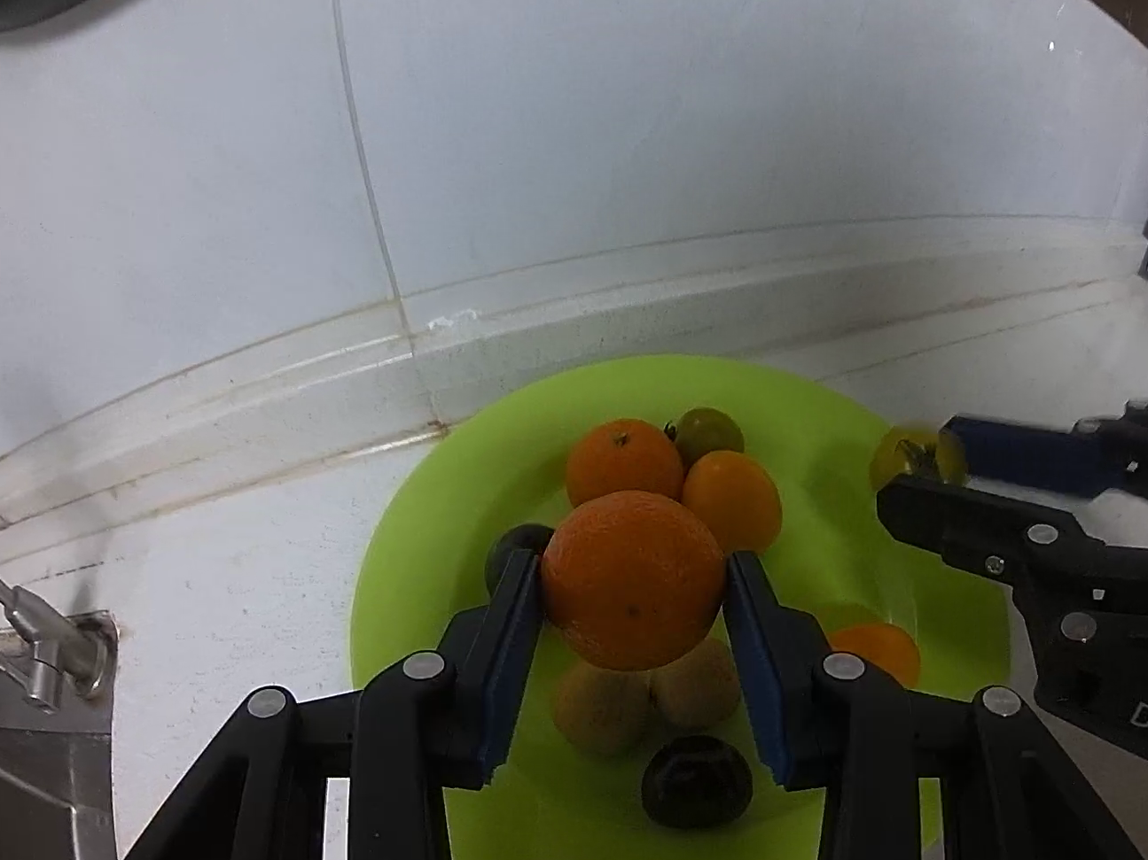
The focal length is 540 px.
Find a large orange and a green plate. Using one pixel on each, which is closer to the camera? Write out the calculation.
Large orange: pixel (621, 453), depth ≈ 17.8 cm
Green plate: pixel (558, 838), depth ≈ 11.3 cm
Comparison: 11.3 < 17.8
Closer: green plate
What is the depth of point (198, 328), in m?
0.172
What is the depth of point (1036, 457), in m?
0.118
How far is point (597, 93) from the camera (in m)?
0.175
